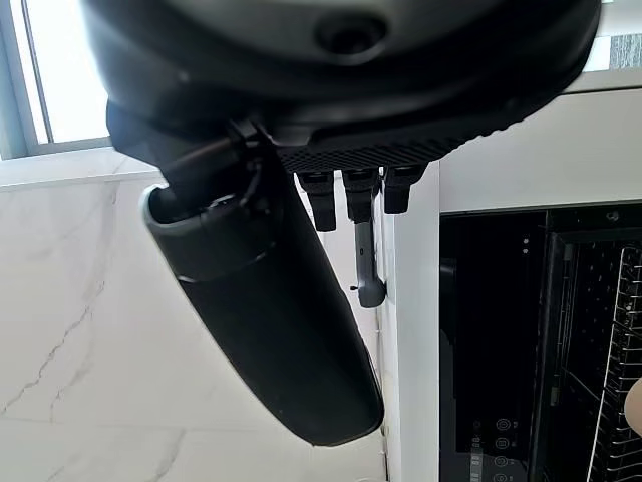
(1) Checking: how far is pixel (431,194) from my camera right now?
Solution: 25 centimeters
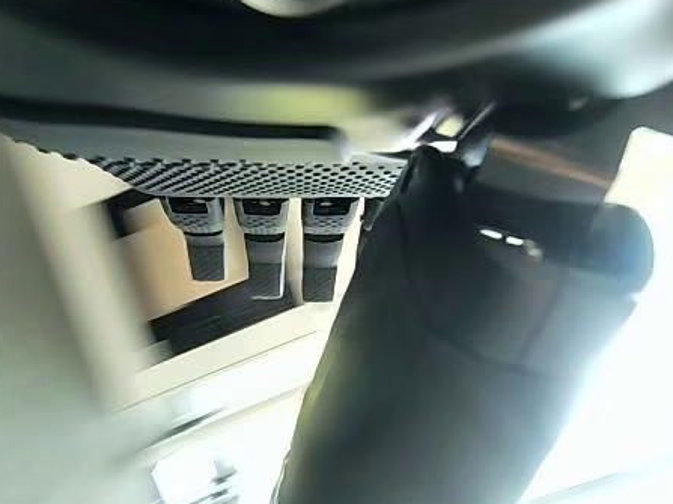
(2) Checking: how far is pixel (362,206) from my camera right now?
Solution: 15 centimeters
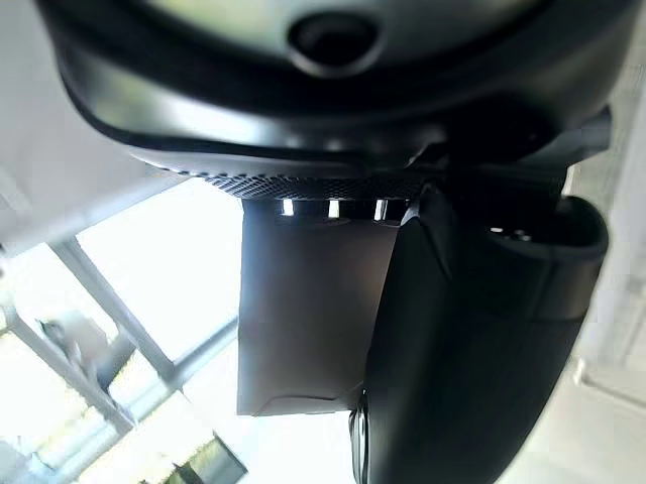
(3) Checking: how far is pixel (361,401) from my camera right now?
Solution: 9 centimeters
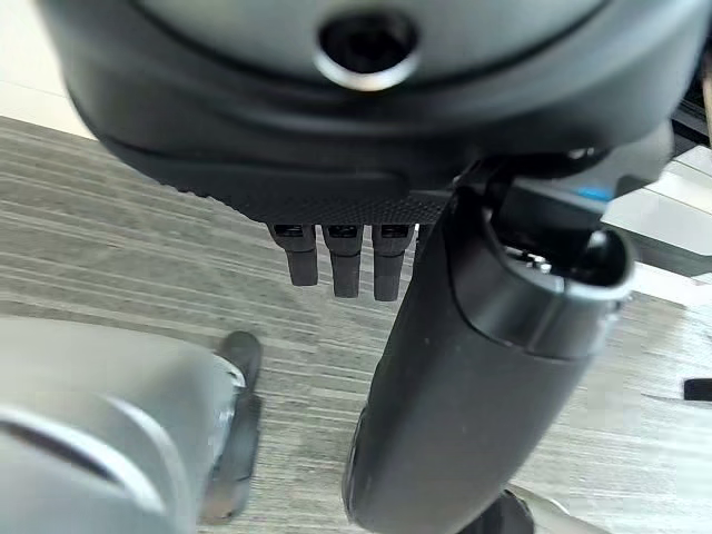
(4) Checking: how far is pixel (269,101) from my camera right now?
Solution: 5 centimeters
